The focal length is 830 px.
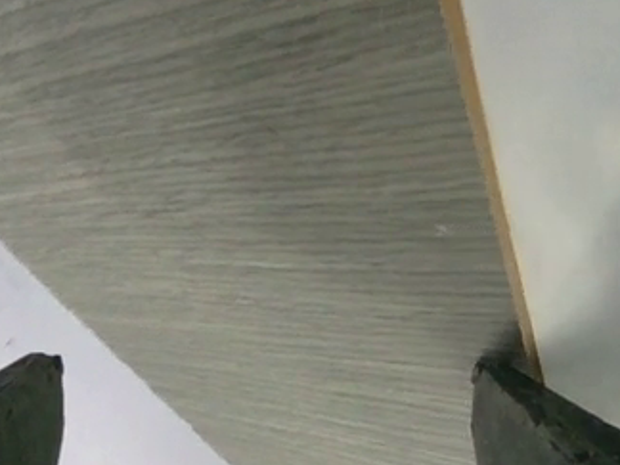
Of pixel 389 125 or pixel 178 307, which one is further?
pixel 178 307

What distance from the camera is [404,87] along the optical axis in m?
0.11

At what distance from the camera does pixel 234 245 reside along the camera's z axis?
160 mm

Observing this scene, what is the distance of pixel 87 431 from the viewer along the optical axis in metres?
0.35

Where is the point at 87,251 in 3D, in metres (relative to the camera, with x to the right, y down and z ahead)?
(-0.054, 0.005, 0.199)

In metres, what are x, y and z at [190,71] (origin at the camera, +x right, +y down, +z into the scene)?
(-0.018, -0.024, 0.125)

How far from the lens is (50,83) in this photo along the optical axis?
14.6cm

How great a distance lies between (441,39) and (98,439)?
0.30m

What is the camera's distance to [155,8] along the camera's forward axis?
0.12 metres

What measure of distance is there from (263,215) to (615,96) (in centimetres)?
7.1

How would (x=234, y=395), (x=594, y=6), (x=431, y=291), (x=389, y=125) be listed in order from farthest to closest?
(x=234, y=395) → (x=431, y=291) → (x=389, y=125) → (x=594, y=6)

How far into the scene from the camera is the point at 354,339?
0.542ft

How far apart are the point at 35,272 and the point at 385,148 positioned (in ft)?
0.47

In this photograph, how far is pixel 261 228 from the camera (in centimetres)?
15.0

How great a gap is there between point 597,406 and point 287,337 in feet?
0.23

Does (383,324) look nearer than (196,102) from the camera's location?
No

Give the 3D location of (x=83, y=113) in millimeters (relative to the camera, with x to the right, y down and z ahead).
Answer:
(-41, -21, 150)

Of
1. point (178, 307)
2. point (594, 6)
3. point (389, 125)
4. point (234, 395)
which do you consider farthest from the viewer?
point (234, 395)

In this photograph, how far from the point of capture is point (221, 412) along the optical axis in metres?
0.24

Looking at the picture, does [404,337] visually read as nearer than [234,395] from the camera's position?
Yes

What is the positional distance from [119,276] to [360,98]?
0.11m

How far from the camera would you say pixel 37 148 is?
0.557 feet
